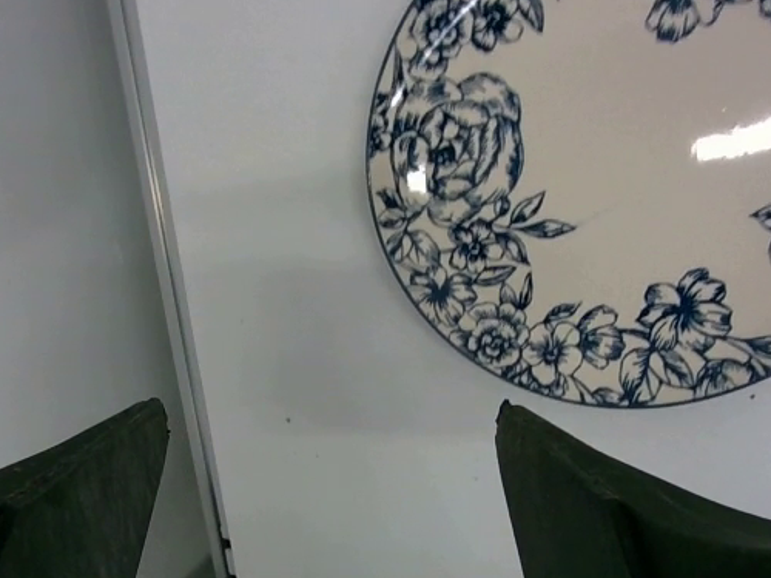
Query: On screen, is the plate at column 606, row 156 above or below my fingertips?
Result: above
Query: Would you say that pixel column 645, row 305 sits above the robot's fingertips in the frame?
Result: yes
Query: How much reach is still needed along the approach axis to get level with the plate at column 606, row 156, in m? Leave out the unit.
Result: 0.148
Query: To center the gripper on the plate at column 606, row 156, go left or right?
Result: right
